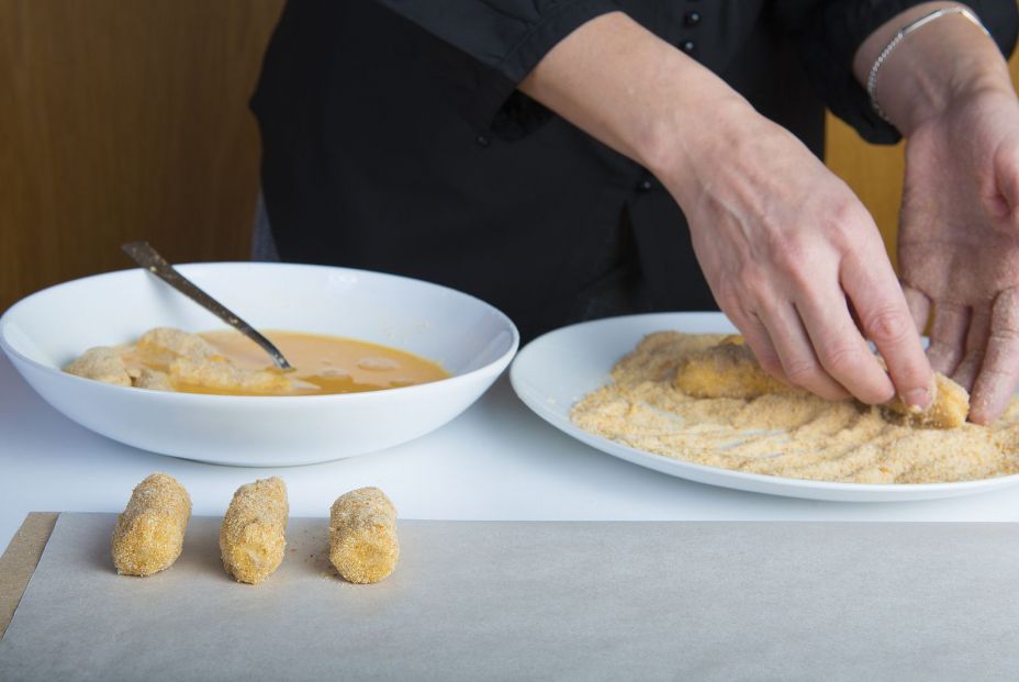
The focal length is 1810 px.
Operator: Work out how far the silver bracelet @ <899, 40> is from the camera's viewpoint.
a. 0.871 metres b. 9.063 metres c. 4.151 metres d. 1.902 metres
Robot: a
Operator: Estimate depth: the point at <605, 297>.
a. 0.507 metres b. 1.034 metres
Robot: b
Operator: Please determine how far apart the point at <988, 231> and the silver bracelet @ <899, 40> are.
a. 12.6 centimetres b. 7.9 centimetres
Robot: a
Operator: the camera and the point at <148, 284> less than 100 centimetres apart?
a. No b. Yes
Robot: b
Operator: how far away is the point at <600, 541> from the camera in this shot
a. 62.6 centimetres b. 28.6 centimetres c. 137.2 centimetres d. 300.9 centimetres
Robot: a
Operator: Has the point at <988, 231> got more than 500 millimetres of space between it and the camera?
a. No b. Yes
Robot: b
